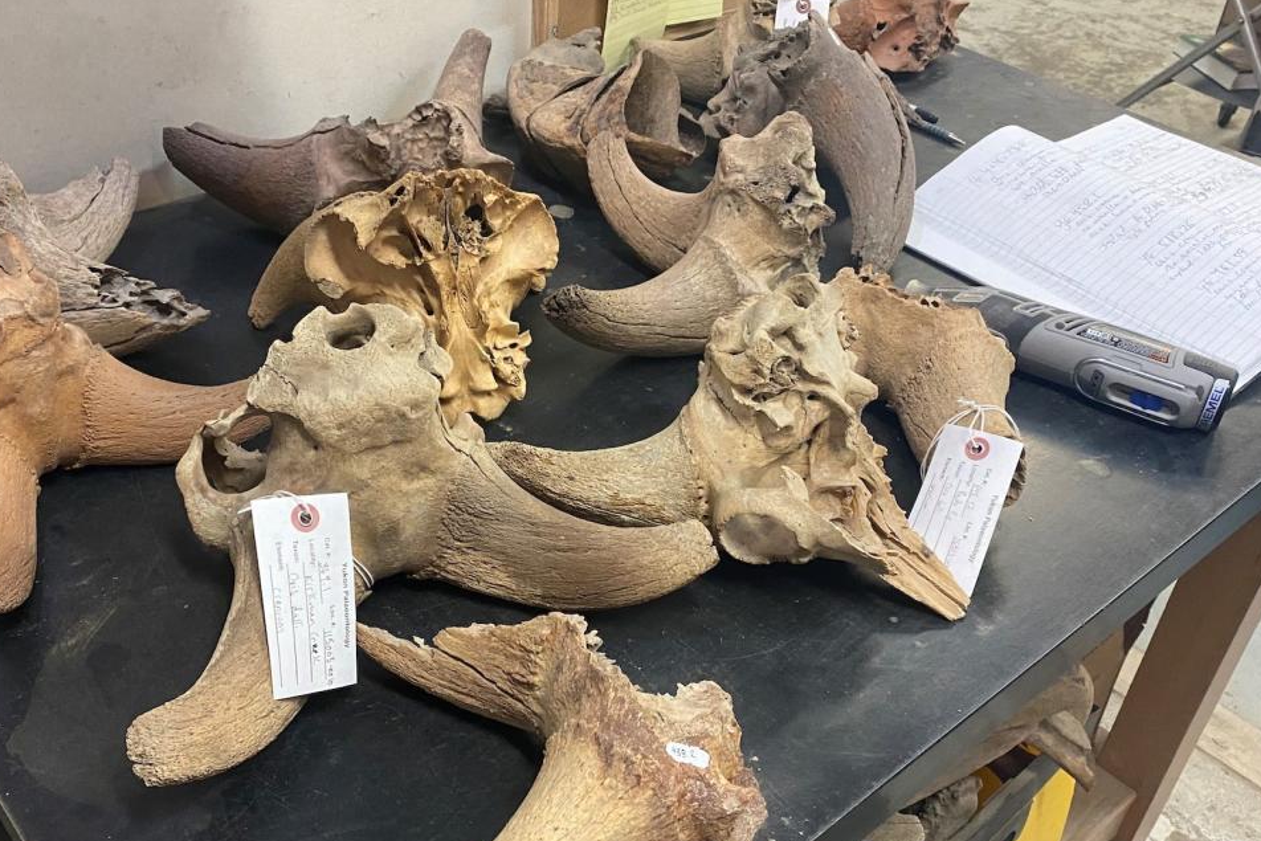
Prompt: how wide the white specimen tag at (307,591) is (meters)? Roughly is fine. Answer in JSON.
Response: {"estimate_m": 0.06}

Prompt: What's your best estimate of how long the white specimen tag at (307,591) is (meters)? Roughly is fine. Answer in JSON.
Response: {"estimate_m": 0.13}

Prompt: depth from camera for the animal skull with horn core at (395,515)
[meters] Roughly is fine. Answer in JSON.
Response: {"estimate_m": 1.18}

